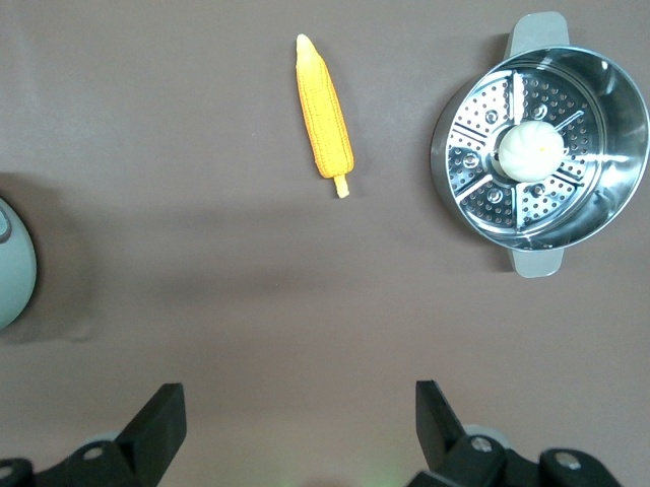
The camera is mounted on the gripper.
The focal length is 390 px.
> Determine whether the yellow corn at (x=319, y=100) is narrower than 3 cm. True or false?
false
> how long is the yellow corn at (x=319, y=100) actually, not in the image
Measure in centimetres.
20.7 cm
